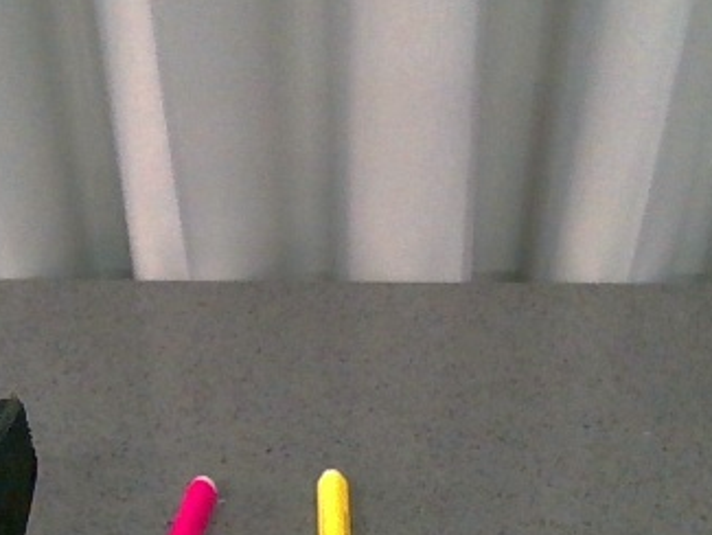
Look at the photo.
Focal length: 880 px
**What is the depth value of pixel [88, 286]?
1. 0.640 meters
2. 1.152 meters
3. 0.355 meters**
1.

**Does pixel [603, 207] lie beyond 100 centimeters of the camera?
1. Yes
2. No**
2.

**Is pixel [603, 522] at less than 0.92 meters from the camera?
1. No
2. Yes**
2.

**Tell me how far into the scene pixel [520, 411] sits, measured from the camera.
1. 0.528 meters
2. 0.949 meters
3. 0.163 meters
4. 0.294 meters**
1.

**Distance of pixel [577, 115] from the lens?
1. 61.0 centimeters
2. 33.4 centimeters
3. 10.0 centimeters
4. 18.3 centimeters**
1.

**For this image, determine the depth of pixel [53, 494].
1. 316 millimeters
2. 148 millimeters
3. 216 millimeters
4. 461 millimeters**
4.

